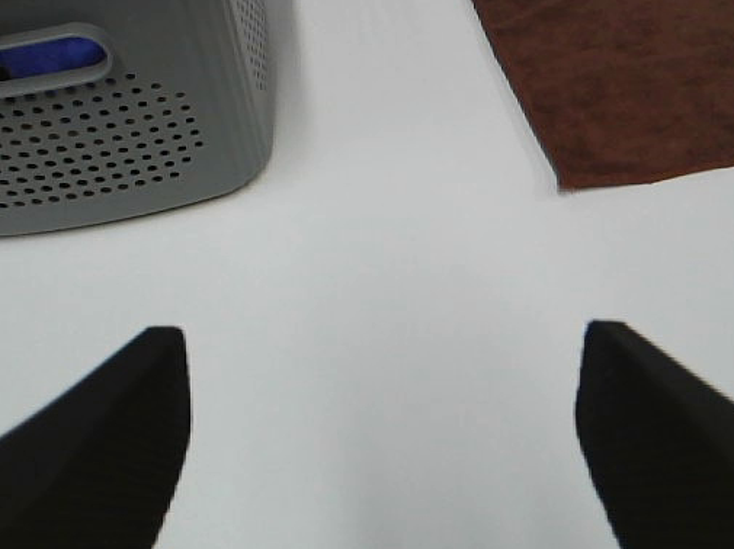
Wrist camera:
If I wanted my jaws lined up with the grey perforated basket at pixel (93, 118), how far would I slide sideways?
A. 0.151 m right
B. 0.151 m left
B
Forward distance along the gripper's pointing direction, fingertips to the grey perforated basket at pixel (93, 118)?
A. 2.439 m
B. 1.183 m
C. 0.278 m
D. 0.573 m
C
